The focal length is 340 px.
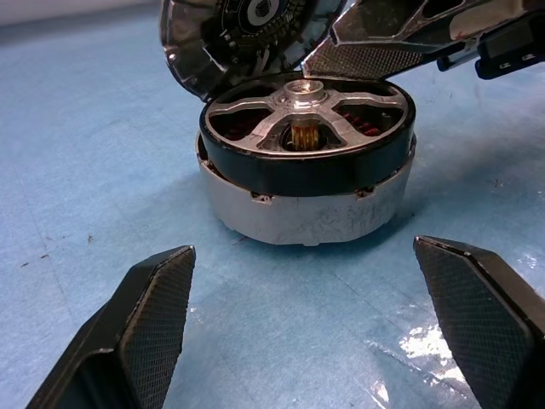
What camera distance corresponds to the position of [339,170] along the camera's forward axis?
0.355ft

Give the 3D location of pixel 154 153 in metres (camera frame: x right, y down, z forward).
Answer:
(-0.070, -0.031, 0.196)

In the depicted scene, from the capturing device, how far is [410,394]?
0.099 m

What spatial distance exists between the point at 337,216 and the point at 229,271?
1.88 inches

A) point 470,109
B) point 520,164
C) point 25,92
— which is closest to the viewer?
point 520,164

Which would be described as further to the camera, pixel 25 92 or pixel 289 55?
pixel 25 92

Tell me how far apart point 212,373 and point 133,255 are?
0.063 meters

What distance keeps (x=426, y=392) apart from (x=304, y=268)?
0.185ft

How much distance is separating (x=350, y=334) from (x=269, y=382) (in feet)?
0.102

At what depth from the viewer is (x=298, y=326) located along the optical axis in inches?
4.55

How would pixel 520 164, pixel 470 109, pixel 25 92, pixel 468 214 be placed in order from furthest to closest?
pixel 25 92, pixel 470 109, pixel 520 164, pixel 468 214

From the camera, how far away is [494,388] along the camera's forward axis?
7.0 cm

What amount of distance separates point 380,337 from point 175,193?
0.373ft

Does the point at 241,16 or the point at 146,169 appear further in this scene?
the point at 146,169

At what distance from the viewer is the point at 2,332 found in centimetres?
11.7

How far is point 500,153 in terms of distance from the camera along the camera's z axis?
0.185 metres

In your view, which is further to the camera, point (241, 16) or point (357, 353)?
point (241, 16)

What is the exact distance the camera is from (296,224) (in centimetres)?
12.2

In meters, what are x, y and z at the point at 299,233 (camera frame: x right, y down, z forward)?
(0.009, 0.010, 0.125)

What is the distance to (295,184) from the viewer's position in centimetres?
11.0

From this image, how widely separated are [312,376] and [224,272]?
0.050 meters

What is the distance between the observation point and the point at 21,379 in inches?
4.14

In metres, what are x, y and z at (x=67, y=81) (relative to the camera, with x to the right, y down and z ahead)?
(-0.172, -0.104, 0.276)
